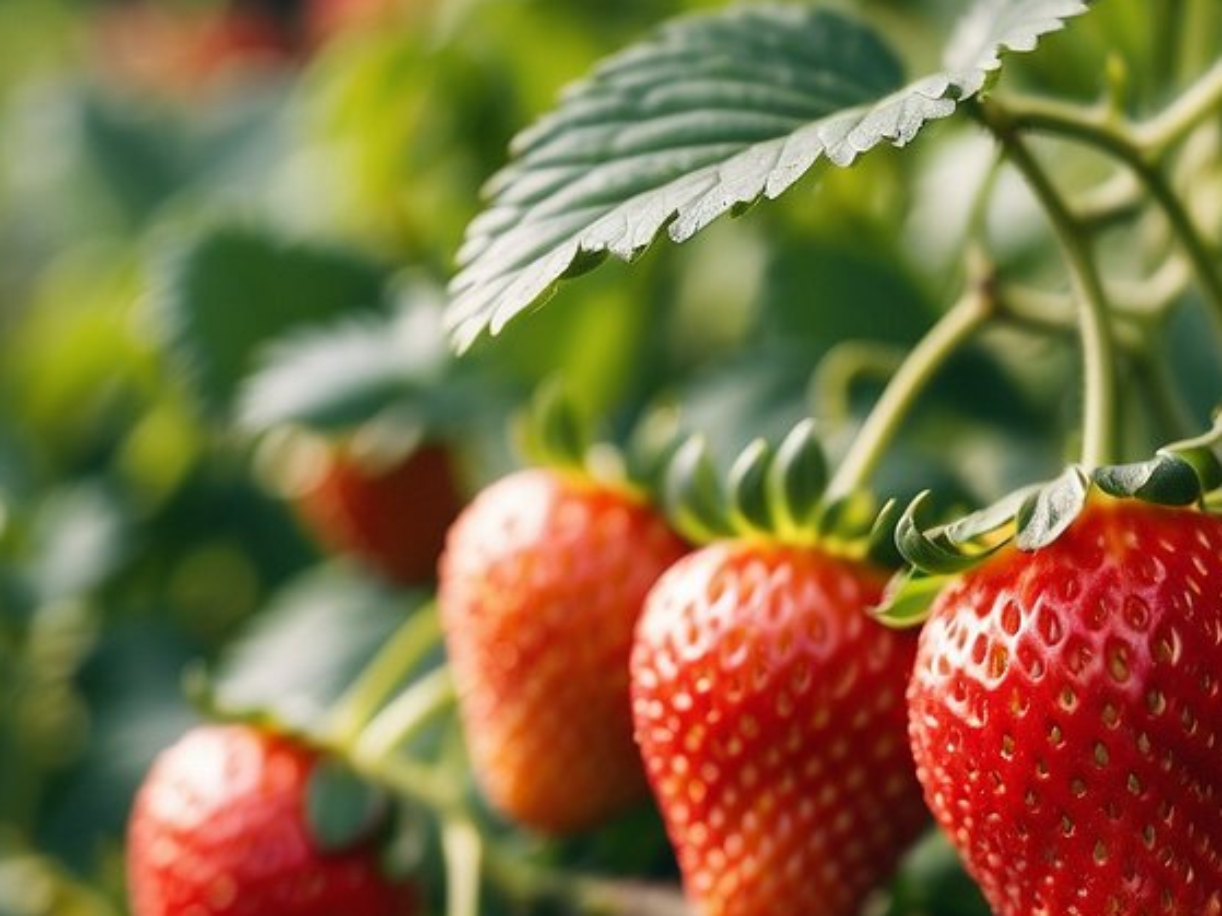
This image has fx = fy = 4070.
The real-world width of the plant stalk @ (x=1076, y=283) is close to 0.3 centimetres.
